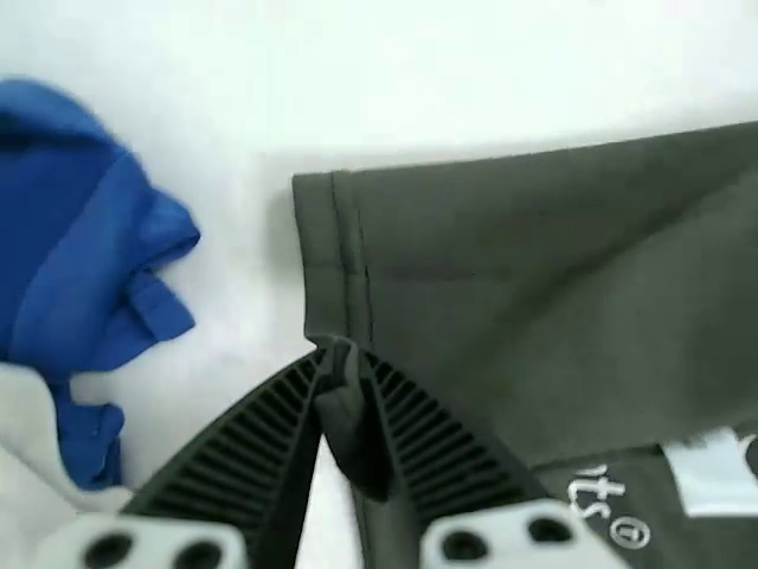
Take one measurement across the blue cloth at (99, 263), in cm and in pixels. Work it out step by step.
Actual span ≈ 10.9 cm
Edge pixels: (99, 125), (99, 487)
Span in the image = 487 - 125 = 362 px
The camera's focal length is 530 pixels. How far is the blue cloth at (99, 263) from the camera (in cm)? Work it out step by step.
Distance from the camera = focal length * actual span / span in the image = 530 * 10.9 / 362 = 16.0 cm
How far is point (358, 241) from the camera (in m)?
0.169
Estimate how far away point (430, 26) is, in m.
0.163
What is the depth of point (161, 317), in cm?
16.1
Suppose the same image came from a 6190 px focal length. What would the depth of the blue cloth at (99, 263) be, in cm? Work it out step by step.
Distance from the camera = focal length * actual span / span in the image = 6190 * 10.9 / 362 = 186.4 cm
